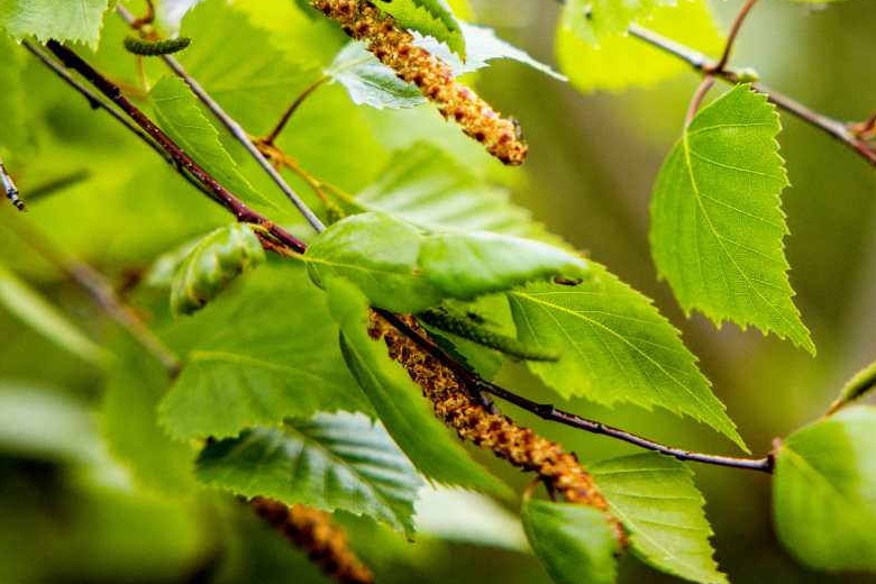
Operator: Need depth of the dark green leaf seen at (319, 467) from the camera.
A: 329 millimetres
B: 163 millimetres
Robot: B
